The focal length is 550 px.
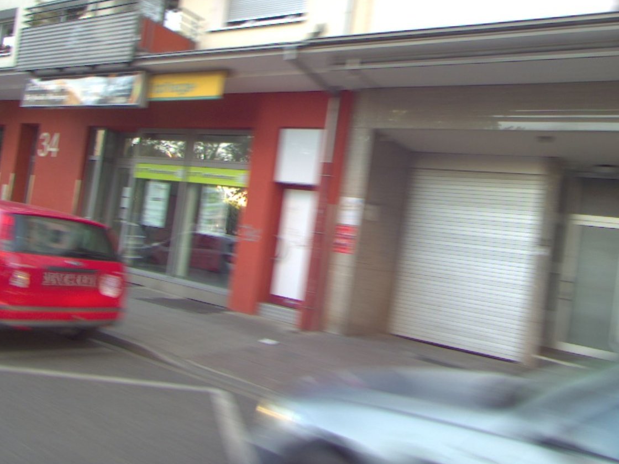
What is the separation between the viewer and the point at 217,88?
361 inches

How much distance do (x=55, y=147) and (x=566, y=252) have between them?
38.5ft

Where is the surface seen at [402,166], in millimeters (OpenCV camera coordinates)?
(1657, -1118, 9541)

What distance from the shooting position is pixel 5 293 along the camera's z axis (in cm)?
546

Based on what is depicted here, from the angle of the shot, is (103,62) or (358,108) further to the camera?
(103,62)

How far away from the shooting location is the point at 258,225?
9.67 m

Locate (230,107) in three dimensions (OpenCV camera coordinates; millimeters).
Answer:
(-1430, -2220, 10330)

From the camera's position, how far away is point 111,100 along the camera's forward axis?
10.4 m

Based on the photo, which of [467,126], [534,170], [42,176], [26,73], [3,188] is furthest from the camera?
[3,188]

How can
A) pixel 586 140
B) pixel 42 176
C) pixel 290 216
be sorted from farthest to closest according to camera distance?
pixel 42 176
pixel 290 216
pixel 586 140

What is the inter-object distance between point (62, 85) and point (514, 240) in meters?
9.28

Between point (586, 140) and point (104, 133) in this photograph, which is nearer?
point (586, 140)

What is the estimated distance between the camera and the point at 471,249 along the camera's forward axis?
907 centimetres

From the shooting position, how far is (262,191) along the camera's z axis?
9659 millimetres

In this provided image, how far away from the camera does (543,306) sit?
850 centimetres

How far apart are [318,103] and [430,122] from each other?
2066 millimetres

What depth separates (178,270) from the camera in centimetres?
1116

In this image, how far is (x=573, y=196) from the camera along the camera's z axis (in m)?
9.15

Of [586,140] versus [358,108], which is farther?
[358,108]

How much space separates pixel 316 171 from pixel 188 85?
2.66 metres

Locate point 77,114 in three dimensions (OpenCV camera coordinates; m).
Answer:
(-5.35, -2.63, 13.34)

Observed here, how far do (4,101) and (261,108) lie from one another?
9.07 m

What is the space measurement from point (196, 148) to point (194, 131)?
0.35 m
